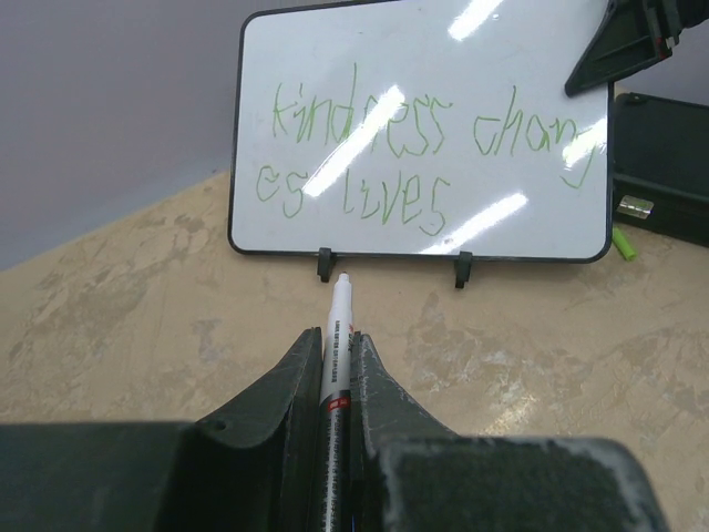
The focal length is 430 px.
[request] Checking: how far is the surface at (519, 149) from my camera right now in inches? A rough figure will do.
[reply] 18
[request] Does the surface at (240, 34) or the surface at (482, 300) sit farther from the camera?
[reply] surface at (240, 34)
[request] Please report the distance between the lens and the surface at (116, 252). (in inches) A rough figure will do.
[reply] 22
[request] What's the depth of the surface at (276, 84) in this frame in inches? A rough figure will do.
[reply] 20
[request] camera to the surface at (478, 77) distance pls
(in inches) A rough figure will do.
[reply] 19
